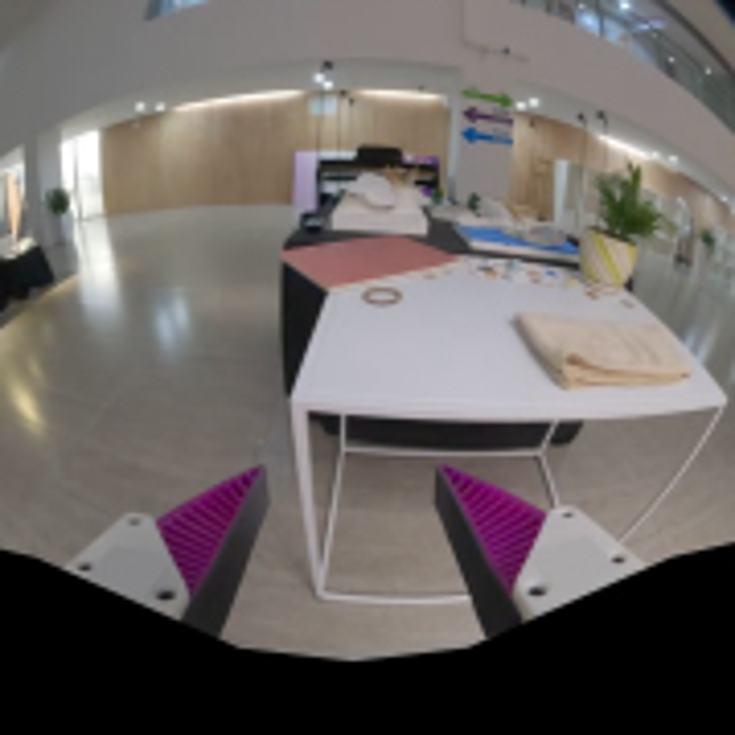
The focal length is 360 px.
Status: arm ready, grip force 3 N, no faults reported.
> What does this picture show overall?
A two-fingered gripper faces a white table in a spacious indoor hall, with a folded cloth, a small ring and a potted plant in view.
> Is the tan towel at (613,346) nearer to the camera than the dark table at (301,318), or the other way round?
The tan towel
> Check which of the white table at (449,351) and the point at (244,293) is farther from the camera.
The point at (244,293)
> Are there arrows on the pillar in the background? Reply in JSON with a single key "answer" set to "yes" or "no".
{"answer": "yes"}
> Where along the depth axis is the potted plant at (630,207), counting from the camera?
0.64 m
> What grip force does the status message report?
The reported grip force is 3 N.
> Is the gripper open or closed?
The gripper is open.
